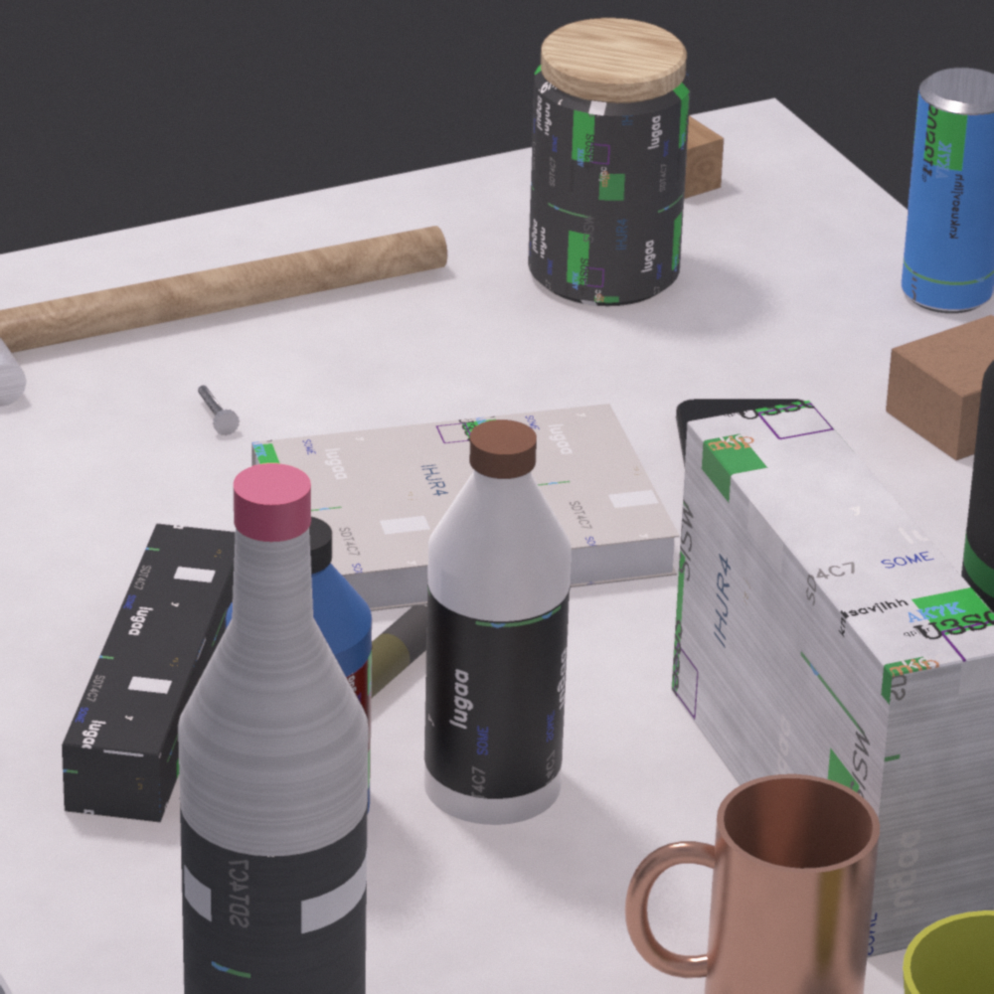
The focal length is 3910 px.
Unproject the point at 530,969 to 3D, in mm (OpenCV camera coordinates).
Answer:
(15, 210, 1733)

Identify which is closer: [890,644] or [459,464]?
[890,644]

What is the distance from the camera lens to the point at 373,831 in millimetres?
1815

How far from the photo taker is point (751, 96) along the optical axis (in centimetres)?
452.3

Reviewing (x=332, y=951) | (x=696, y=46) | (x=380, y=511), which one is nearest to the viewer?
(x=332, y=951)

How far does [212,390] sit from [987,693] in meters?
0.606

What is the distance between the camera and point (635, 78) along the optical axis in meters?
2.162

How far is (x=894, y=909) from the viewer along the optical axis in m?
1.735

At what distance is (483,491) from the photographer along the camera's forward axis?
1.748 metres

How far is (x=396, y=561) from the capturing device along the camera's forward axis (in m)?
1.964

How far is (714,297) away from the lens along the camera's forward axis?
2.250 meters

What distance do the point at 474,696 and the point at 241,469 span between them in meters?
0.338

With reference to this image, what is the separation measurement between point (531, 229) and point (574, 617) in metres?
0.349

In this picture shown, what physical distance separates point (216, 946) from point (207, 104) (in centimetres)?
295.8

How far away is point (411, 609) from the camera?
1.936 meters

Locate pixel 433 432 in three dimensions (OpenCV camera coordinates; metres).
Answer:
(-0.033, -0.034, 2.069)

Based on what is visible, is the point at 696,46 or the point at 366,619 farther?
the point at 696,46
